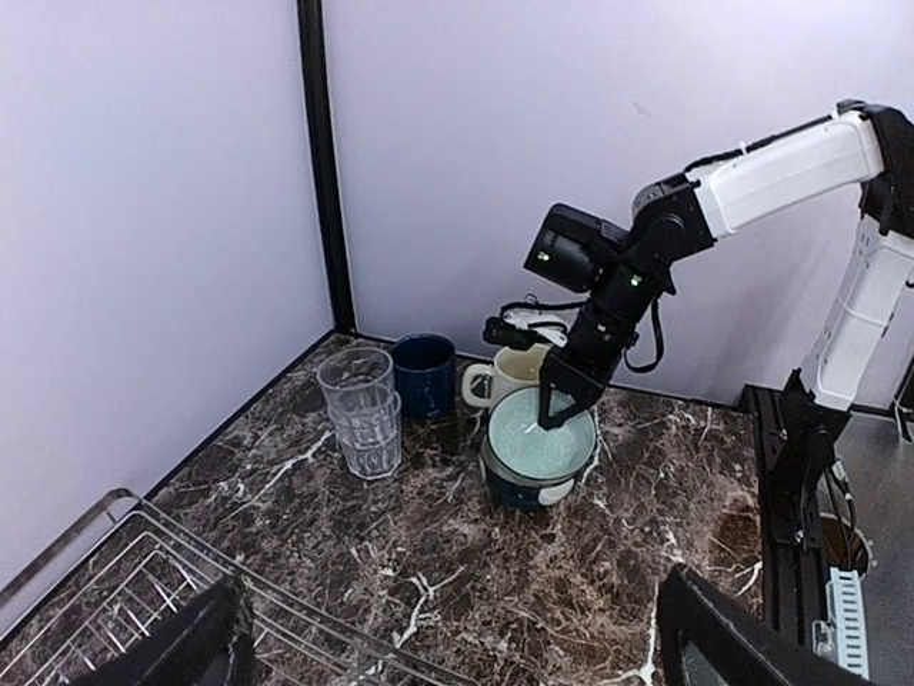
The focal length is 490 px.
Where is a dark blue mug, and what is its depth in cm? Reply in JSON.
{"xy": [426, 403], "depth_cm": 63.8}
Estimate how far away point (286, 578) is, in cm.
44.3
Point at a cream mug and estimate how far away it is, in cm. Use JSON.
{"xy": [511, 370], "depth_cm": 63.1}
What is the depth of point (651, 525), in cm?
47.8
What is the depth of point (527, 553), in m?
0.464
